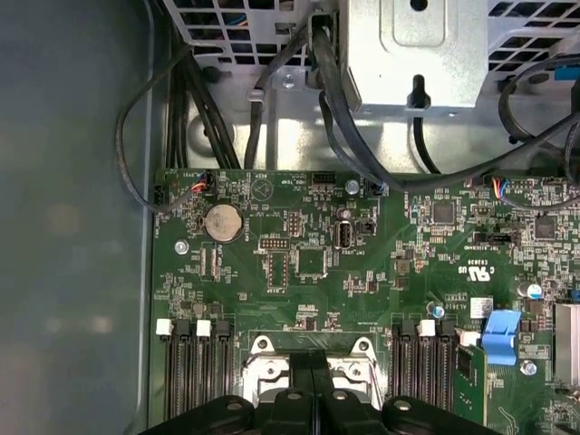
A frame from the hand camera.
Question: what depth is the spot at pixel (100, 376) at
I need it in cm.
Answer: 15.2 centimeters

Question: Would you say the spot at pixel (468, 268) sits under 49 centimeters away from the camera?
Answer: Yes

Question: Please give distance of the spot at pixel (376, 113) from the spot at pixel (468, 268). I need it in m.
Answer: 0.119 meters

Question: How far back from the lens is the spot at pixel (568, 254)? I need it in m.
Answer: 0.201 meters

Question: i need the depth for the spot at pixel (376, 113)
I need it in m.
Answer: 0.129 meters

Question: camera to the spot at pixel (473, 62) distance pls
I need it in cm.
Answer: 12.1 centimeters

